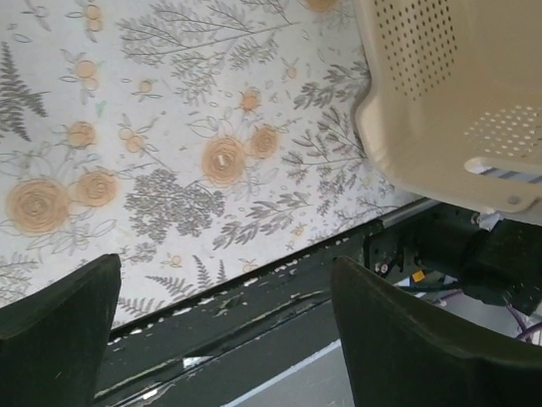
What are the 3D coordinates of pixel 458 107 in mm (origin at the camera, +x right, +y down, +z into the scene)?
(202, -104, 484)

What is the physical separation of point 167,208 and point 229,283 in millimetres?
100

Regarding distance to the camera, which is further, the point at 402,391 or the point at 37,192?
the point at 37,192

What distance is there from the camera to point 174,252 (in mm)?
349

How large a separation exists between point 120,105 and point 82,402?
0.233m

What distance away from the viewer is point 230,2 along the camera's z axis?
1.072 feet

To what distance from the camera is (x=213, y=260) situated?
1.221ft

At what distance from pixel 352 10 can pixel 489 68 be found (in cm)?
17.6

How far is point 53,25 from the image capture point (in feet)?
0.854

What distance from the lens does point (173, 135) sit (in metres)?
0.325

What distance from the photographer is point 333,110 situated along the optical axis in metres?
0.411

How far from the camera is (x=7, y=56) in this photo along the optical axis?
0.250m

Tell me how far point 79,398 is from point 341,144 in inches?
14.15

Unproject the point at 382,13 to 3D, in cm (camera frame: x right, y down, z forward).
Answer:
(10.3, -17.8, 41.3)

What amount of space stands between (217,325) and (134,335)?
80mm

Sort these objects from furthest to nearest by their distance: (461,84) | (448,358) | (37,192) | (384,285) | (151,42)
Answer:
1. (461,84)
2. (151,42)
3. (37,192)
4. (384,285)
5. (448,358)

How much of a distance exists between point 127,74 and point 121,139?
4.6 centimetres

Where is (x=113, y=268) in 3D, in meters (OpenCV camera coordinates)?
(-0.052, 0.022, 0.137)

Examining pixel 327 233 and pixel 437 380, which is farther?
pixel 327 233

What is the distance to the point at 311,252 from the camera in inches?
17.27

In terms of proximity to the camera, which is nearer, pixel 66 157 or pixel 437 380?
pixel 437 380

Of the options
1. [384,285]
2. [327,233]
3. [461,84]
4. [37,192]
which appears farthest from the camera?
[461,84]

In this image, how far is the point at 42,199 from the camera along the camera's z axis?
28.0 centimetres
